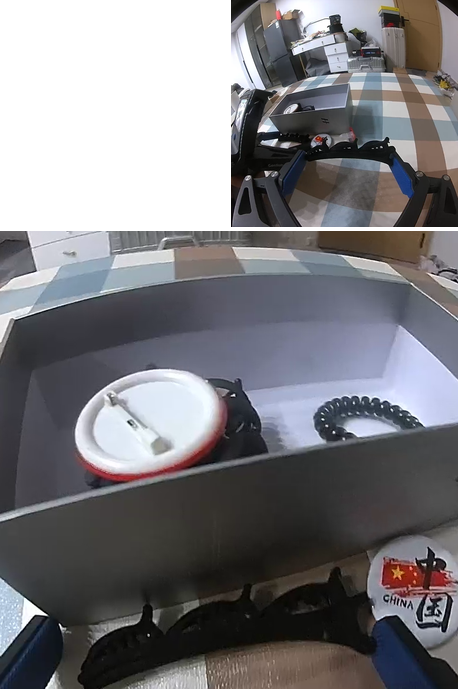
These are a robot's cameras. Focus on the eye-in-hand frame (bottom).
Query: Estimate how far the white round badge located at [150, 425] lies from the grey open box located at [215, 522] in the physical scene.
(A) 0.087 m (B) 0.053 m (C) 0.032 m (D) 0.143 m
Result: (C) 0.032 m
Query: From the camera, how far is the grey open box located at [215, 522]?
(A) 0.079 m (B) 0.146 m
Result: (A) 0.079 m
Query: how far between the China flag badge located at [415, 593] and the spot at pixel [349, 587]
(A) 0.092 m (B) 0.059 m (C) 0.025 m (D) 0.038 m
Result: (C) 0.025 m
Query: Let me know the depth of the spot at pixel [126, 556].
(A) 0.079 m (B) 0.055 m (C) 0.113 m
Result: (A) 0.079 m
Query: I'm trying to figure out if the spot at pixel [99, 626] or the spot at pixel [444, 299] is closer to the camera. Which?
(A) the spot at pixel [444, 299] (B) the spot at pixel [99, 626]
Result: (B) the spot at pixel [99, 626]
Query: How much distance separates the camera from the spot at pixel [329, 642]?
(A) 0.103 m (B) 0.055 m
Result: (A) 0.103 m
